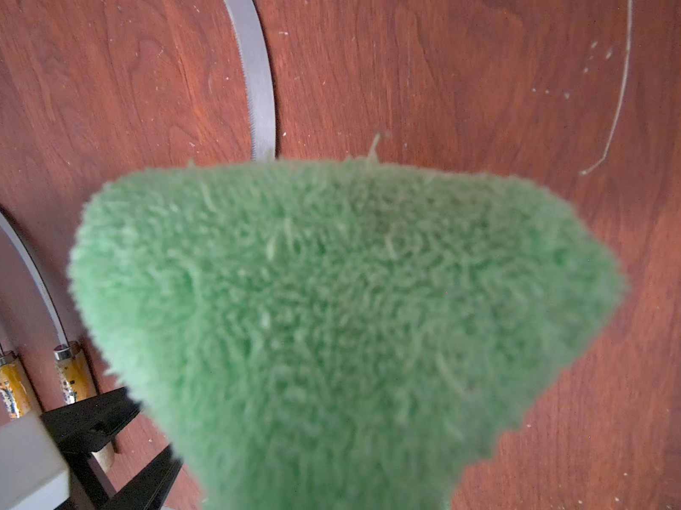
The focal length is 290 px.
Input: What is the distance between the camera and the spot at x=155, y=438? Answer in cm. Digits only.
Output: 27.5
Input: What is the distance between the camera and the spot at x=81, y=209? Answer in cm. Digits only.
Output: 21.3
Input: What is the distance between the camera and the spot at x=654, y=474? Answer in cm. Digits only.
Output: 14.8
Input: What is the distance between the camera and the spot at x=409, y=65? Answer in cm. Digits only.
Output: 12.5
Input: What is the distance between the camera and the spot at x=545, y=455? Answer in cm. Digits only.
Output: 16.2
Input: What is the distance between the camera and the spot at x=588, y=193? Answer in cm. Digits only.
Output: 12.1
